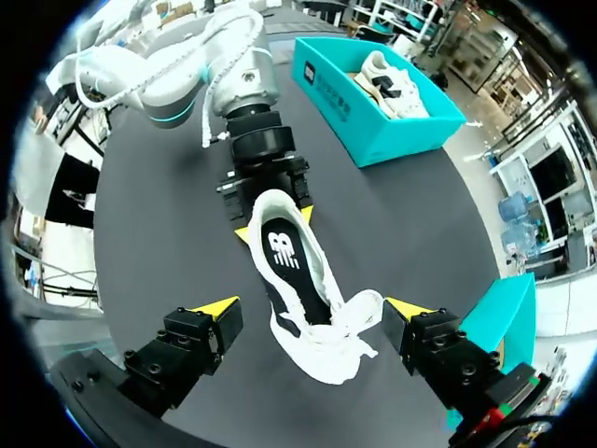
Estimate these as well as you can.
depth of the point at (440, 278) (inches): 13
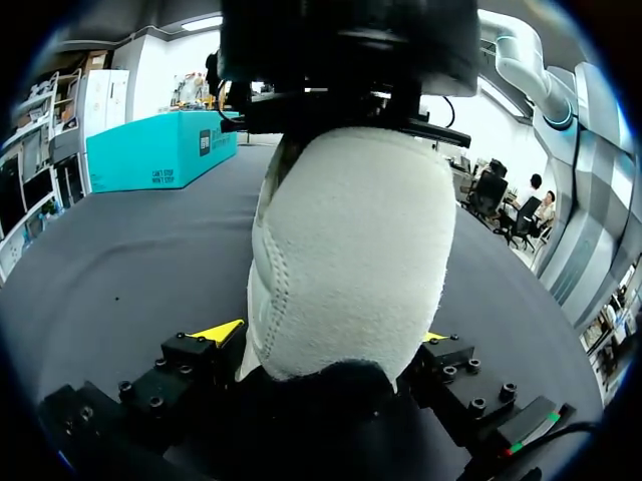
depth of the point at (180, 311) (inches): 5
